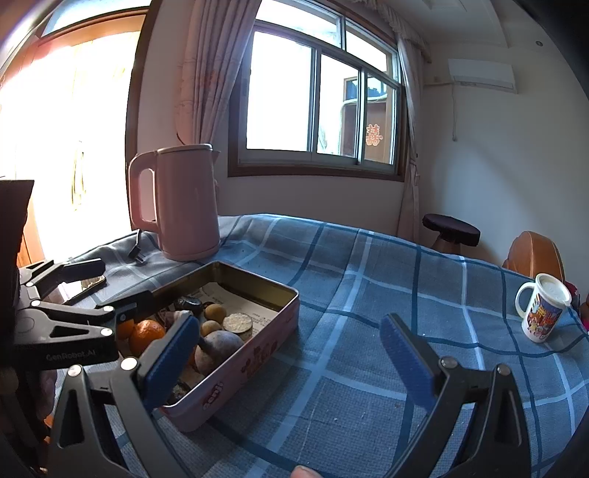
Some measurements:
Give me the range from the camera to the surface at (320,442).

5.2 inches

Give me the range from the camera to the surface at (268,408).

6.5 inches

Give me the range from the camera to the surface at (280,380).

7.7 inches

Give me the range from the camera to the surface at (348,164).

67.3 inches

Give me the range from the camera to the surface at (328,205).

64.5 inches

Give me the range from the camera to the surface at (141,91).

27.4 inches

